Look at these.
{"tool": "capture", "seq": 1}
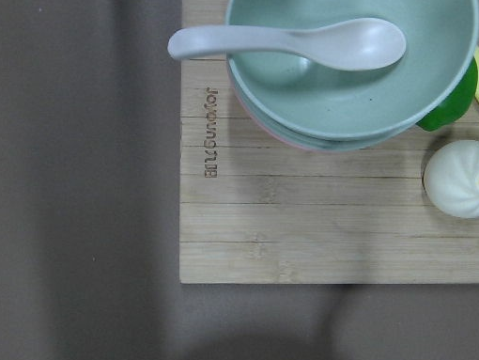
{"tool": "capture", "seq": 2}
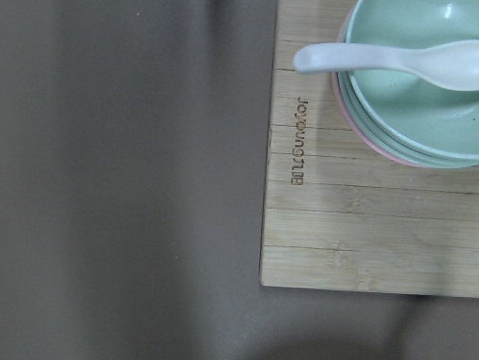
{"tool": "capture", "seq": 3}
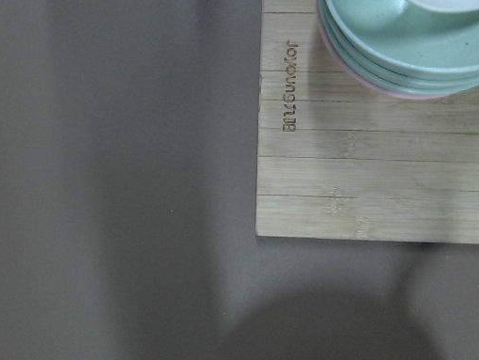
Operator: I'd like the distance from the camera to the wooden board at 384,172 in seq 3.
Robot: Relative to the camera, the wooden board at 384,172 in seq 3 sits at a depth of 34.3 cm.
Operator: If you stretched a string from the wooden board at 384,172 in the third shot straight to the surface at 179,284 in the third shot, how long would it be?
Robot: The vector from the wooden board at 384,172 in the third shot to the surface at 179,284 in the third shot has a length of 19.1 cm.
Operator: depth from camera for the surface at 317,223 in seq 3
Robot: The surface at 317,223 in seq 3 is at a depth of 34.8 cm.
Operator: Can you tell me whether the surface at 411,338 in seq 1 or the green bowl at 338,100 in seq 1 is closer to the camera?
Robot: Looking at the surface at 411,338 in seq 1 and the green bowl at 338,100 in seq 1, what sits nearer the lens is the green bowl at 338,100 in seq 1.
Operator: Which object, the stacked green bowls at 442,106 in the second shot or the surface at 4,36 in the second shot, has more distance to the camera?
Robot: Ranking the stacked green bowls at 442,106 in the second shot and the surface at 4,36 in the second shot by depth, the farther comes out as the surface at 4,36 in the second shot.
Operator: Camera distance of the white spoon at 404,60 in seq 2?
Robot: Seen from the camera, the white spoon at 404,60 in seq 2 lies at a depth of 26.1 cm.
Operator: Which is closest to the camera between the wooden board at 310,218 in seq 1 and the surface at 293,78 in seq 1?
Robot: Of the wooden board at 310,218 in seq 1 and the surface at 293,78 in seq 1, the one in front from the camera's view is the surface at 293,78 in seq 1.
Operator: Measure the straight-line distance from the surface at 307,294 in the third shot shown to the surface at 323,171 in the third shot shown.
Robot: The surface at 323,171 in the third shot shown lies at a distance from the surface at 307,294 in the third shot shown of about 10.3 cm.
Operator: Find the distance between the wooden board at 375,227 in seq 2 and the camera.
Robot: The z-distance from the camera to the wooden board at 375,227 in seq 2 is 35.7 cm.
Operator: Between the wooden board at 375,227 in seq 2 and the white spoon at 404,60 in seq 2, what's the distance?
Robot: Measured point to point, the wooden board at 375,227 in seq 2 and the white spoon at 404,60 in seq 2 are 14.8 cm apart.
